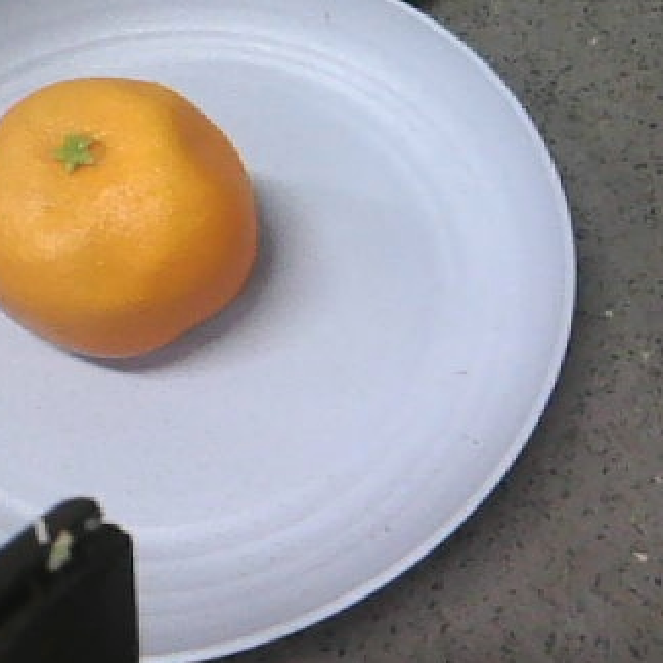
**How far ahead of the fingertips is the plate seen at (281, 459), measured along the gripper's pointing direction?**
~5.7 inches

**What tool-frame translation puts the tip on the orange seen at (109, 209)?**
Left 3.2 inches, then up 0.1 inches, then forward 5.4 inches

**For the plate seen at (281, 459), what's the left/right correction for the gripper?**
Left 1.7 inches

